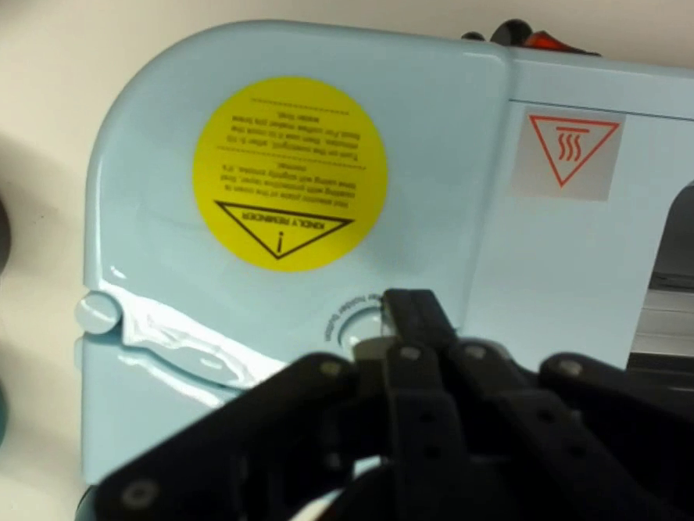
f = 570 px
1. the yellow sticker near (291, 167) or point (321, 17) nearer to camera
yellow sticker near (291, 167)
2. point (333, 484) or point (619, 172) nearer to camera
point (333, 484)
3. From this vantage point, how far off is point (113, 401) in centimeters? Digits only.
20.7
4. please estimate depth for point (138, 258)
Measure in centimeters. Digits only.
19.3
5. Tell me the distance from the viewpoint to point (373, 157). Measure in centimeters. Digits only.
19.2
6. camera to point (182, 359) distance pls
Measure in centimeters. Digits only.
20.4
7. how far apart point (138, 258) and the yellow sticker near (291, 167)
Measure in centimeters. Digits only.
6.1
